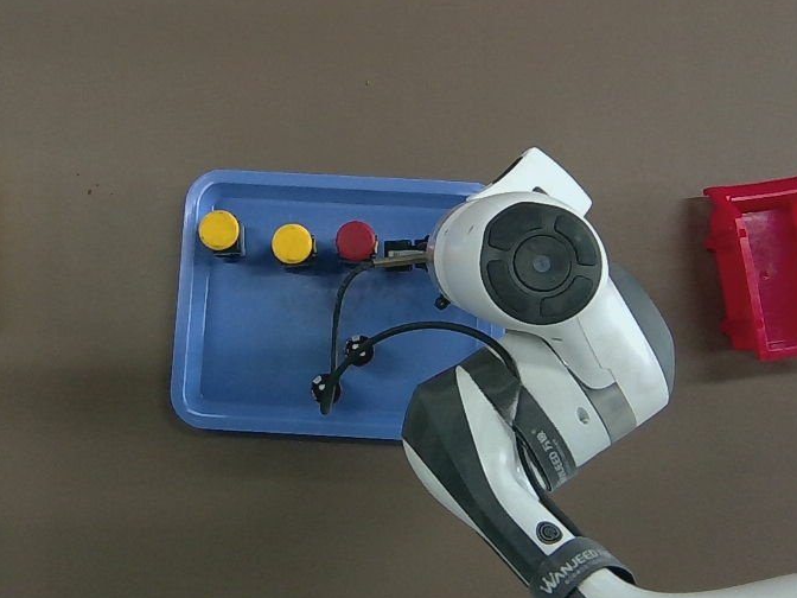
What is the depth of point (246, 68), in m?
0.884
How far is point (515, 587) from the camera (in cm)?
81.7
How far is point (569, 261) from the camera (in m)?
0.454
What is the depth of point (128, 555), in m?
0.820
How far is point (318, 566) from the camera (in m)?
0.818
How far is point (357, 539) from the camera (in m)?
0.825
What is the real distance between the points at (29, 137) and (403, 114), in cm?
40.4
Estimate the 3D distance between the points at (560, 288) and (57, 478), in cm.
60.7
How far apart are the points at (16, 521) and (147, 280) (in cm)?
27.4
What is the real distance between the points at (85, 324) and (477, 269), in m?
0.527
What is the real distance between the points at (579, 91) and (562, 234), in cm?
47.4
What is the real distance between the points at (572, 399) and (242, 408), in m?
0.429
